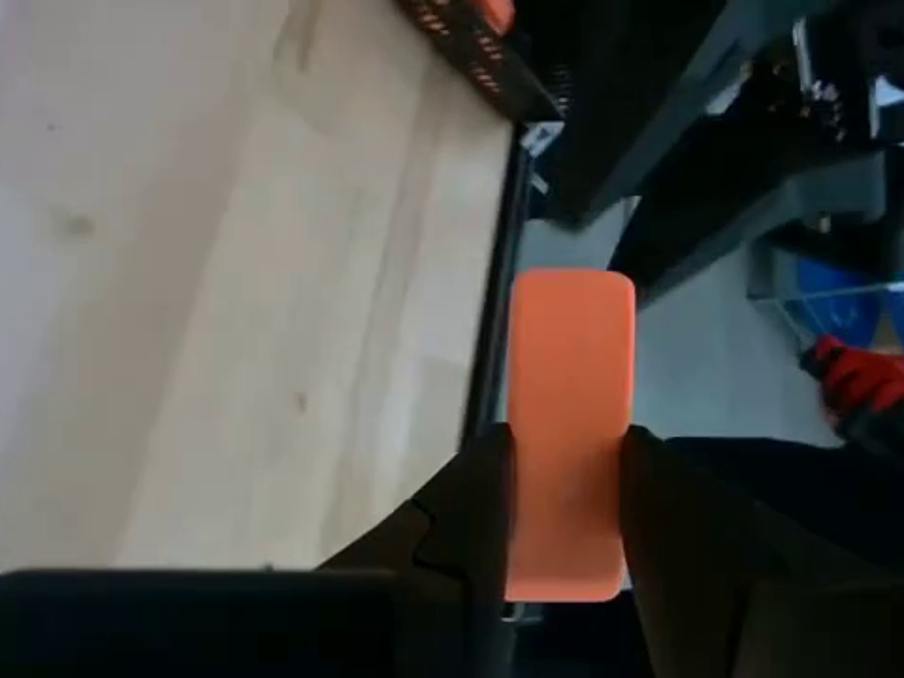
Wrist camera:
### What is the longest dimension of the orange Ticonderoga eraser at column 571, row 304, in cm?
5.4 centimeters.

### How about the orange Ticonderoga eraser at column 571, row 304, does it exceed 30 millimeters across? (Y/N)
N.

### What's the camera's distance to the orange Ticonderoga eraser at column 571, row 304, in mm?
102 millimeters.

